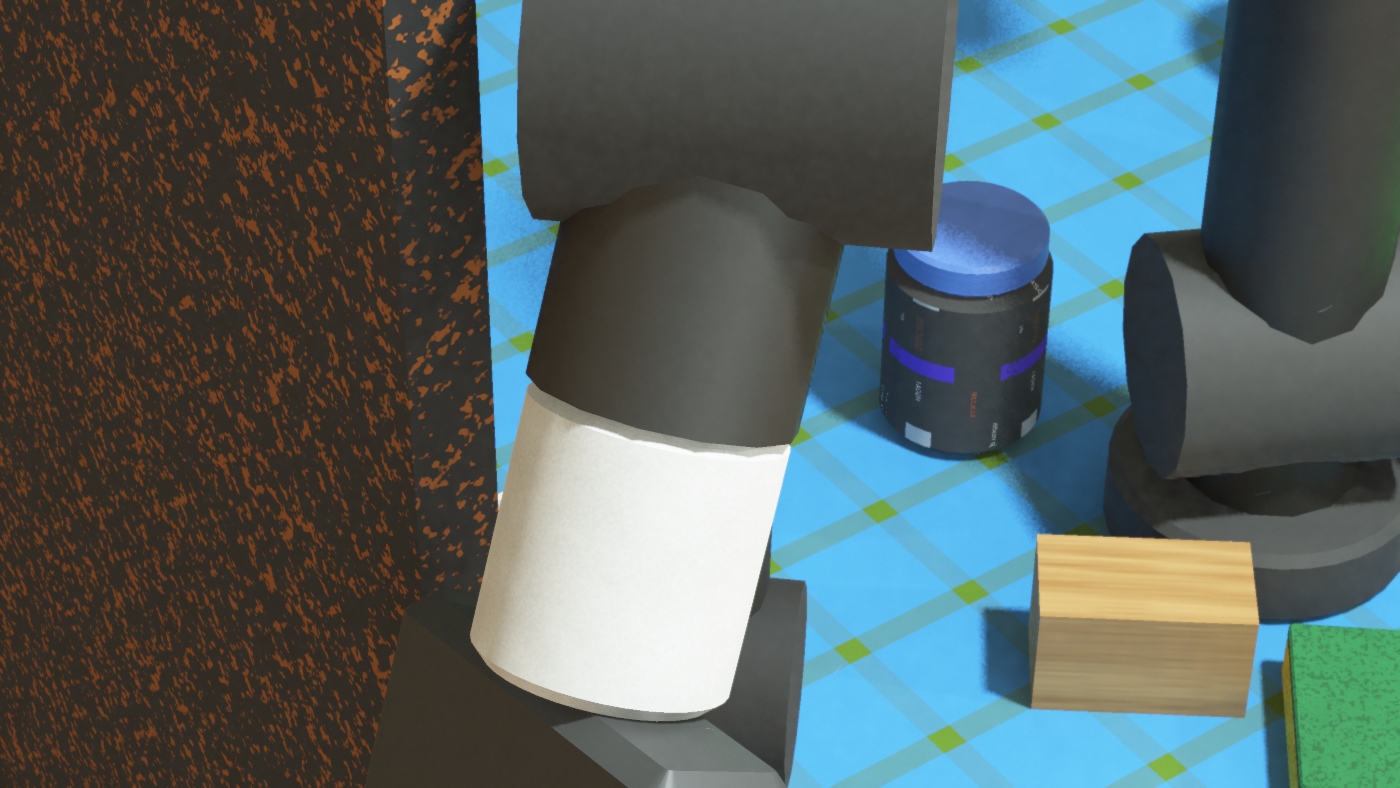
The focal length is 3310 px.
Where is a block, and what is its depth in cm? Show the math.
Location: (1142, 626)
Endpoints: (1029, 621), (1257, 630)
Span in pixels = √((1257 − 1029)² + (630 − 621)²) = 228 px
True span ≈ 8.6 cm
Distance = focal length × true span / span in pixels = 3310 × 8.6 / 228 = 124.9 cm
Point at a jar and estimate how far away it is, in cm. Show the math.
Location: (969, 323)
Endpoints: (960, 453), (974, 181)
Span in pixels = √((974 − 960)² + (453 − 181)²) = 272 px
True span ≈ 11.4 cm
Distance = focal length × true span / span in pixels = 3310 × 11.4 / 272 = 138.7 cm
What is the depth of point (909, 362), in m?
1.38
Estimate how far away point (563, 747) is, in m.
0.62
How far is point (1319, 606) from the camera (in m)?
1.32
